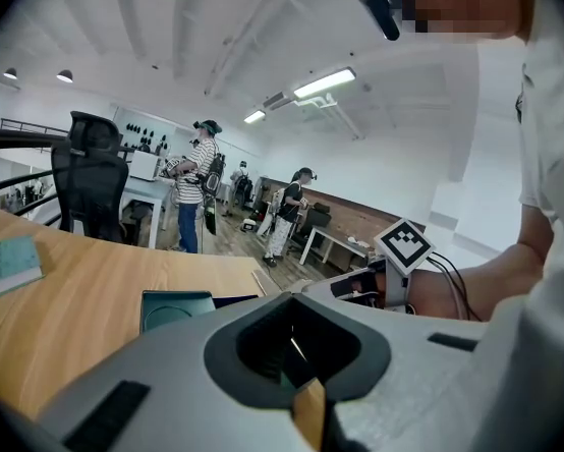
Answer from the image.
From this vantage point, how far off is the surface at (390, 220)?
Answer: roughly 2287 mm
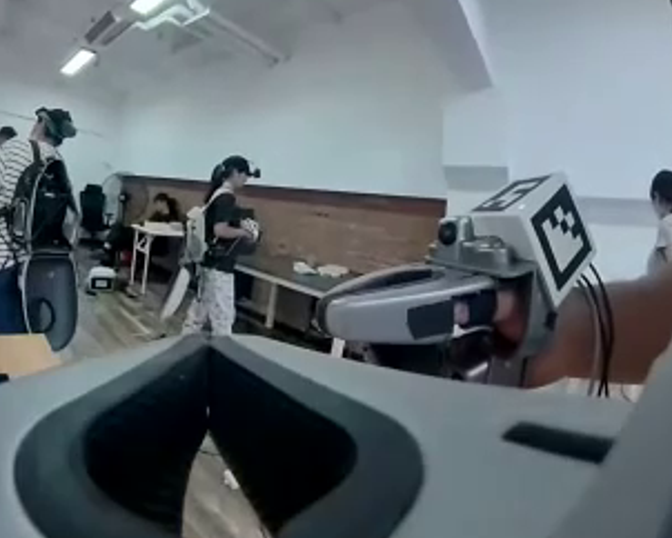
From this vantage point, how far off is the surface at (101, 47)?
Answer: roughly 2542 mm
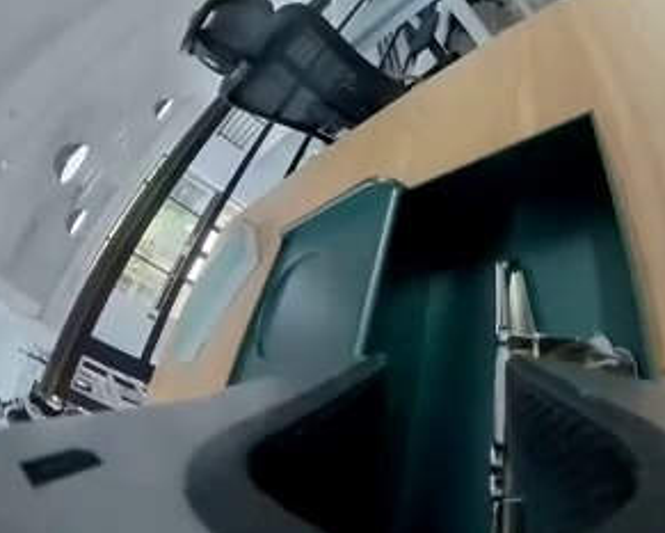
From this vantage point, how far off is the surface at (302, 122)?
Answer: roughly 1097 mm
